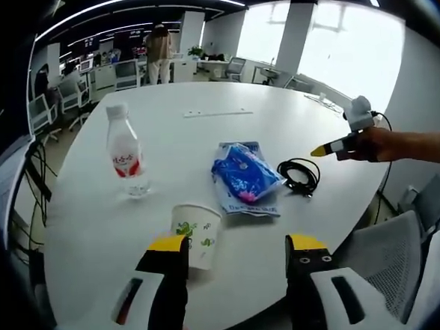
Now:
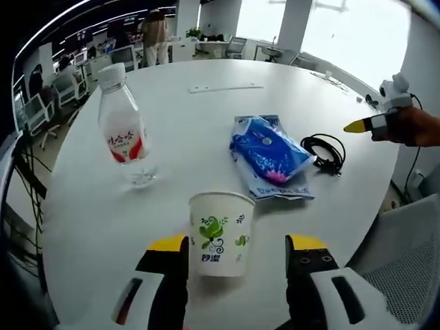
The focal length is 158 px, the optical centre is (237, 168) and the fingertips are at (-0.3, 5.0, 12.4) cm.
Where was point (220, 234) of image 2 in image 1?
[190, 235]
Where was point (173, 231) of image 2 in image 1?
[160, 234]
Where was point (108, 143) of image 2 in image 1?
[112, 161]
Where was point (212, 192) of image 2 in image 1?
[188, 205]
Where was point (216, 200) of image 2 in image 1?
[191, 211]
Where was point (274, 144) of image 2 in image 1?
[249, 168]
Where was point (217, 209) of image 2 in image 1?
[190, 217]
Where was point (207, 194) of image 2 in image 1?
[184, 206]
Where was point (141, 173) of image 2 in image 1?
[137, 187]
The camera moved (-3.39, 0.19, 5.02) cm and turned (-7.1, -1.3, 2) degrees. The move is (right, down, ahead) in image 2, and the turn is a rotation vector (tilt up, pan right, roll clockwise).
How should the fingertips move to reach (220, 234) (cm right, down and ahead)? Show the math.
Match in image 1: (190, 235)
Lens distortion: too large to triangulate
Depth by eye ~ 13.0 cm
Right of the camera ~ -1.5 cm
Down from the camera ~ 5.8 cm
From the fingertips = (right, down, depth) - fingertips = (-1.5, 5.8, 13.0) - (-0.3, 5.0, 12.4) = (-1.2, 0.8, 0.6) cm
Between the fingers? maybe
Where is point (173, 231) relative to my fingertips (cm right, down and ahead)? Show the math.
Match in image 1: (160, 234)
Lens distortion: too large to triangulate
Depth by eye ~ 17.6 cm
Right of the camera ~ -8.1 cm
Down from the camera ~ 8.0 cm
From the fingertips = (right, down, depth) - fingertips = (-8.1, 8.0, 17.6) - (-0.3, 5.0, 12.4) = (-7.8, 3.0, 5.2) cm
Between the fingers? no
